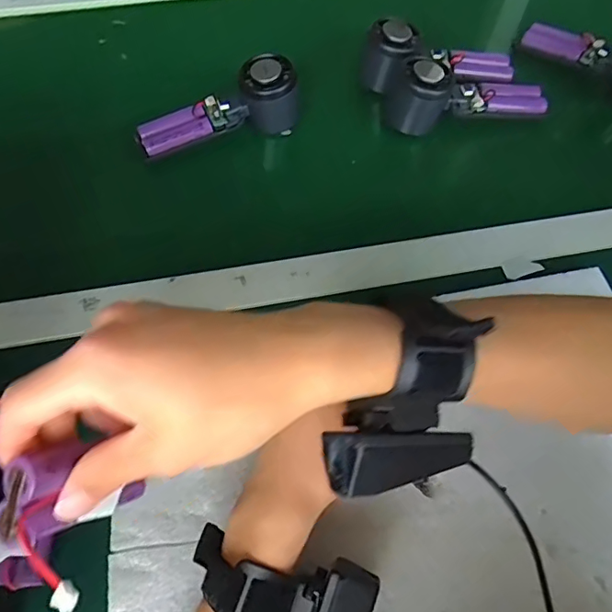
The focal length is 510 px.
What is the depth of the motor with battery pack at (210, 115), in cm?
49.2
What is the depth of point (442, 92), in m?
0.484
